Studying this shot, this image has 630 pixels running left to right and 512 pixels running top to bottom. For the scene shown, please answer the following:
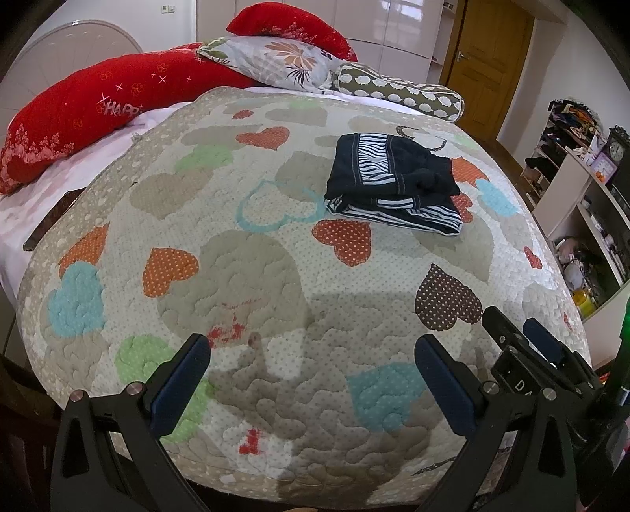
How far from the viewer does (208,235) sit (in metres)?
0.222

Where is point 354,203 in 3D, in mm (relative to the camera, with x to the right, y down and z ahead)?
(44, -63, 242)

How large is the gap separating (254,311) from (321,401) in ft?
0.274

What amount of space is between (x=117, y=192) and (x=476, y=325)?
477 mm

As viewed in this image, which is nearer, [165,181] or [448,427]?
[448,427]

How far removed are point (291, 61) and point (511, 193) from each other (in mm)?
675

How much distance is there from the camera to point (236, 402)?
0.142 metres

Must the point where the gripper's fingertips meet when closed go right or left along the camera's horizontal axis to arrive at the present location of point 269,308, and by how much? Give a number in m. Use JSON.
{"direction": "left", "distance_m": 0.033}

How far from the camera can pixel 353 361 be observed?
0.535 feet

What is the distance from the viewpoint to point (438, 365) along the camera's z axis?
3.25 inches

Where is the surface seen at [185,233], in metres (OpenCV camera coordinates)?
(-0.130, -0.032, 0.221)

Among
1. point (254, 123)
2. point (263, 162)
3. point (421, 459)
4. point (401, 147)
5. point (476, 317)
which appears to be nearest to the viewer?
point (421, 459)

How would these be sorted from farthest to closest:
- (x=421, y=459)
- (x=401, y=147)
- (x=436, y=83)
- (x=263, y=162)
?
(x=436, y=83) > (x=263, y=162) > (x=401, y=147) > (x=421, y=459)

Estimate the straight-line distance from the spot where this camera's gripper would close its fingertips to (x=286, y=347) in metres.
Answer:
0.047

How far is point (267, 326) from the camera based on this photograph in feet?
0.568

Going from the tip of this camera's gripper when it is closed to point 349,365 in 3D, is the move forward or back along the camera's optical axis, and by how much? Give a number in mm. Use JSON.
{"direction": "forward", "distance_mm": 31}

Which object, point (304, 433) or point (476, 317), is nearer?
point (304, 433)

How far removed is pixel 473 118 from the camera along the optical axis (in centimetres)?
200.7

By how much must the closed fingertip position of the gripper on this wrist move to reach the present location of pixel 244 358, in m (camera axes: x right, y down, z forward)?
(-0.048, 0.032, 0.027)

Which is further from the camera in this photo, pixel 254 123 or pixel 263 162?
pixel 254 123

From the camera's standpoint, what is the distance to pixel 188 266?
0.197m

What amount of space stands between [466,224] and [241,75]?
0.732 metres

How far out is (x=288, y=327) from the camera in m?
0.175

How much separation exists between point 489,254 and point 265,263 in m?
0.259

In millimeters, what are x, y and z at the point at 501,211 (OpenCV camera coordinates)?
(306, -86, 298)

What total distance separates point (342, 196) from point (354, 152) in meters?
0.071

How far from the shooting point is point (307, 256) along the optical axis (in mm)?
216
